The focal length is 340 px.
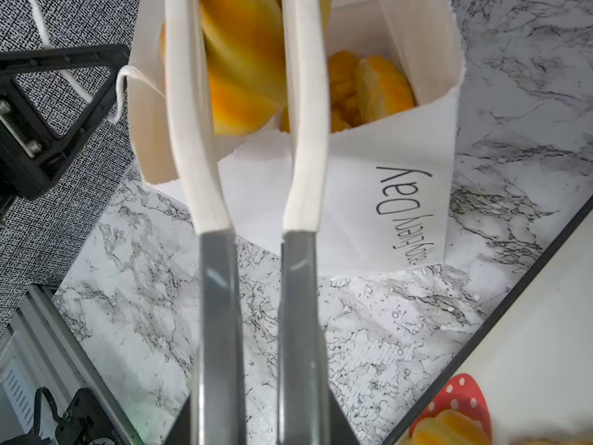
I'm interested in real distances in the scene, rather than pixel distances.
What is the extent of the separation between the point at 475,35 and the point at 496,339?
0.295m

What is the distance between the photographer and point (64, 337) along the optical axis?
48.7 centimetres

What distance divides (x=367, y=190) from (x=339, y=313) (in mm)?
230

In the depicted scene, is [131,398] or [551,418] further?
[131,398]

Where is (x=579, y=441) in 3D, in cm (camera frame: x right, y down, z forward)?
(20.4, 14.8, 27.5)

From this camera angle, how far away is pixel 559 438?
0.917 ft

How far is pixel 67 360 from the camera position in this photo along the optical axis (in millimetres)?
473

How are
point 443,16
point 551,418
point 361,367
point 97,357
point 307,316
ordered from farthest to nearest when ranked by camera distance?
point 97,357 > point 361,367 > point 551,418 > point 443,16 > point 307,316

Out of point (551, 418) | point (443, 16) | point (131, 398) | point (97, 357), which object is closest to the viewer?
point (443, 16)

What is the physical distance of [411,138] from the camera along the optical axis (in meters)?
0.117

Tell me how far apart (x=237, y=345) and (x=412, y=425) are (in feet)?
0.948

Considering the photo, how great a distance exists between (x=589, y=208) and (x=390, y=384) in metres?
0.214

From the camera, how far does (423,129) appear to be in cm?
11.2

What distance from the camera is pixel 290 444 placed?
0.064 m

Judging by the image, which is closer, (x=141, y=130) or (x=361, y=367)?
(x=141, y=130)

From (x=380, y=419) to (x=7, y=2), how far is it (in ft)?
1.990

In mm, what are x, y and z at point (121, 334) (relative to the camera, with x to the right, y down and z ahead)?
(-242, 144, 452)

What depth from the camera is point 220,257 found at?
0.069 metres

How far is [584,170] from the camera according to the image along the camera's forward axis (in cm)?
31.8

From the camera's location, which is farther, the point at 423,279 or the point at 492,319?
the point at 423,279

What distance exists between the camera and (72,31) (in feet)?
1.443

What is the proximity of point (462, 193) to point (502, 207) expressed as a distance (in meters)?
0.035

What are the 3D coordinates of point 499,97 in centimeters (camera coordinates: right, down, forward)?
(20.4, -12.0, 35.7)
